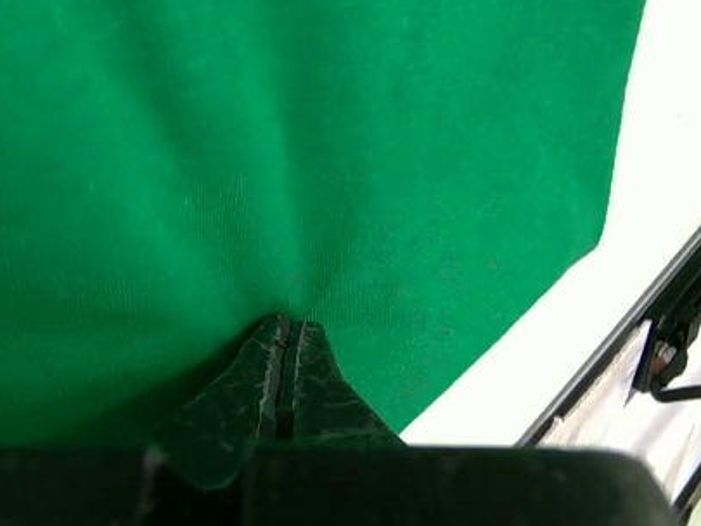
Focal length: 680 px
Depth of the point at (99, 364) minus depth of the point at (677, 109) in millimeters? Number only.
-189
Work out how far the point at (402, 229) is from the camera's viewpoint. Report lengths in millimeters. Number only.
164
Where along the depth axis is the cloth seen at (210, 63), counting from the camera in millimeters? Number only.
106
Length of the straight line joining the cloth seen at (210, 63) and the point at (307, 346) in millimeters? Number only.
52
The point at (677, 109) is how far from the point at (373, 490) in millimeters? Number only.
311
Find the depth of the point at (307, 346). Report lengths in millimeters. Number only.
124
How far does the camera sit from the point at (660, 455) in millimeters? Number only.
633
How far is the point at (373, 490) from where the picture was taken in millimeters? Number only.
33
